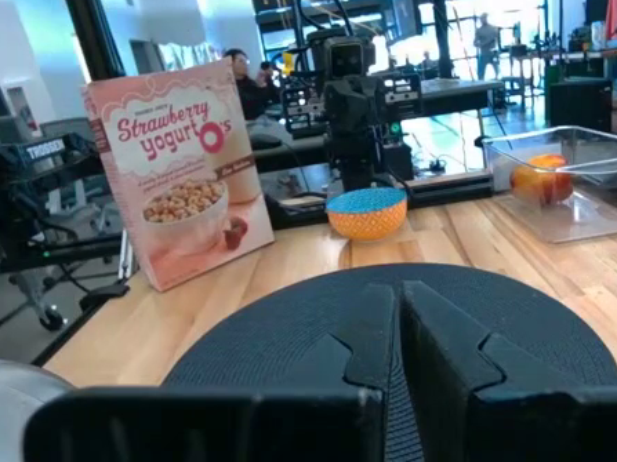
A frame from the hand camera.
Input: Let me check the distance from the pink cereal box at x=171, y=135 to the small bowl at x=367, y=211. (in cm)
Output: 27.7 centimeters
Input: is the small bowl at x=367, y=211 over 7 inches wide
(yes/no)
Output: no
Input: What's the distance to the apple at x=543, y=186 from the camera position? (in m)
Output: 0.562 meters
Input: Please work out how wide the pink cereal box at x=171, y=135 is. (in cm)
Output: 19.5 centimeters
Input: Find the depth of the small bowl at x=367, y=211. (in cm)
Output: 62.0 centimeters
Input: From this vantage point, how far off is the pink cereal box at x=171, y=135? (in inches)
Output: 23.0 inches
